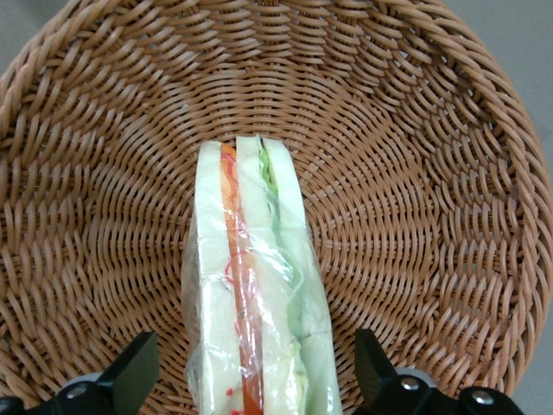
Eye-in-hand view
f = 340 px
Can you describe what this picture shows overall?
A sandwich in clear plastic wrap lies in a round, brown woven basket, with its layers of white bread and orange and green fillings showing. The black fingers of a gripper come in from the bottom corners, and a plain grey surface is visible beyond the basket's rim.
For this image, determine the depth of the sandwich at column 256, row 286. In millimetres, please. Answer in JSON.
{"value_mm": 128}
Checking: how far is the reddish-brown wicker basket at column 416, row 172 from my camera right now? In millimetres, please. Answer in JSON.
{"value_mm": 207}
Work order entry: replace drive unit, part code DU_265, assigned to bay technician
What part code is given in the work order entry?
DU_265
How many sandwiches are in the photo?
One
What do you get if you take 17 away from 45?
Taking 17 away from 45 leaves 28.
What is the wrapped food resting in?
A round woven wicker basket
